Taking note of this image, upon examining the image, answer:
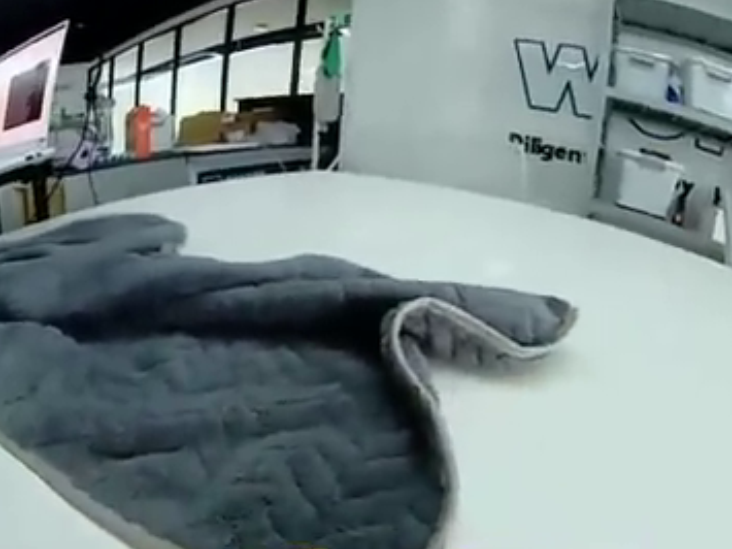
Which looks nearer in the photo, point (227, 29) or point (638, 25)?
point (638, 25)

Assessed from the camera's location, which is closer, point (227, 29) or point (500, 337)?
point (500, 337)

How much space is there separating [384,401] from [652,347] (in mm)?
231

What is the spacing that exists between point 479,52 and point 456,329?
265.5 cm

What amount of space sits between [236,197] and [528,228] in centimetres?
51.6

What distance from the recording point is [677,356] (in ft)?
0.886

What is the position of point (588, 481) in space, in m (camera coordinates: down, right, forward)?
(0.086, 0.096, 0.153)

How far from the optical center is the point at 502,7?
2.232m

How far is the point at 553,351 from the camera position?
0.873ft

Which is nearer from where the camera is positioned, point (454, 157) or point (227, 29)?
point (454, 157)

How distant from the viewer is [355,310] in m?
0.238

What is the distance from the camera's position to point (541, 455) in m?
0.170

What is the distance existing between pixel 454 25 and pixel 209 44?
307.0 cm

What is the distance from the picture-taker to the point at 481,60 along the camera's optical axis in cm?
238.5

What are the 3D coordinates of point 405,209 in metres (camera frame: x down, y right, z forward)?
(-0.108, 0.064, 0.712)

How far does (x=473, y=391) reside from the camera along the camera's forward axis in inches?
8.57

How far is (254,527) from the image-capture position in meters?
0.121

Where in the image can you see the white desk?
(716, 500)
